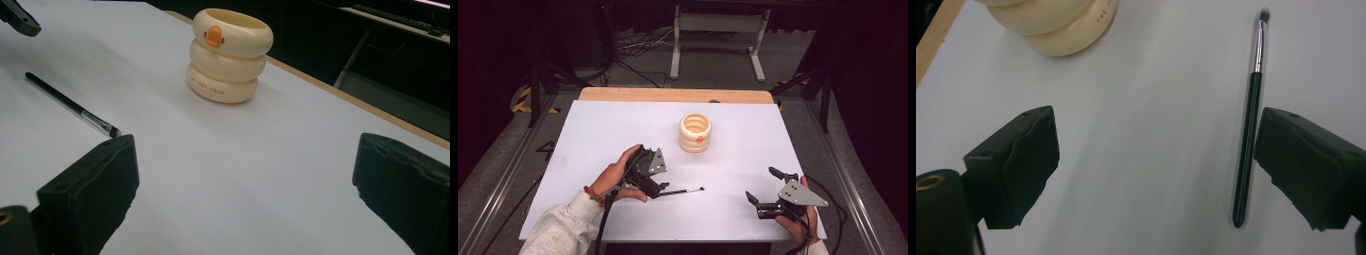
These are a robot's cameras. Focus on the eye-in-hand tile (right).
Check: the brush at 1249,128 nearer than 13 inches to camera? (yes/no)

Yes

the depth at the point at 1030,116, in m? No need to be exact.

0.09 meters

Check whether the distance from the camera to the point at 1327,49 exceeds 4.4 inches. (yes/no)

Yes

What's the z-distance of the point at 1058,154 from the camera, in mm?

95 millimeters

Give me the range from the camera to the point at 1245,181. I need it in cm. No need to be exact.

15 centimeters

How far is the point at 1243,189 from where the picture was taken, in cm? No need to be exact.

15 centimeters

